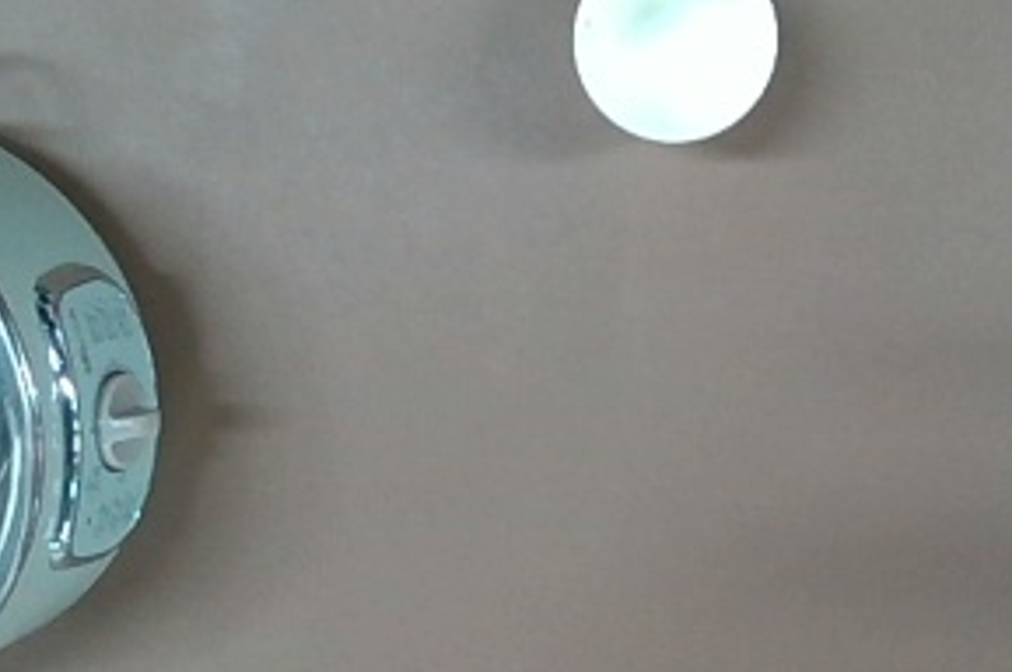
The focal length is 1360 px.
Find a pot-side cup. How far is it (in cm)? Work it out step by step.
Pixel: (677, 40)
Opposite edges: (572, 40), (779, 40)
Apparent size = 779 - 572 = 207 px
Actual size: about 7.9 cm
Depth = focal length * actual size / apparent size = 1360 * 7.9 / 207 = 51.9 cm
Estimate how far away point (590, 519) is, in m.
0.639
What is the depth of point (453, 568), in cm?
64.6
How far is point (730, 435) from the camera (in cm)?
63.0
